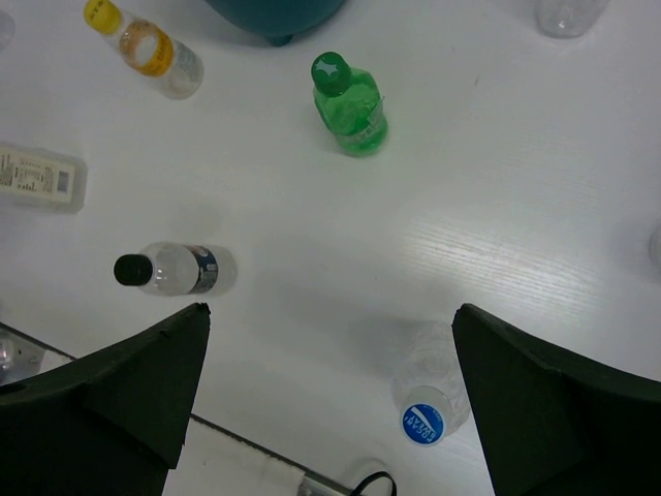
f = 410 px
On a centred gripper, which side is a bumper pad against the black cap at (134, 269) least needed, right or left?
1. left 2. right
2.
Suppose a tracker confused the two and placed the blue-capped bottle at (428, 382) at the black cap at (134, 269)'s location. In the image, is its error toward the left or right?
1. left 2. right
1.
To crop the green bottle at (347, 97) out of the photo while keeping the blue-capped bottle at (428, 382), which edge should you trim from: bottom or top?
1. bottom 2. top
2.
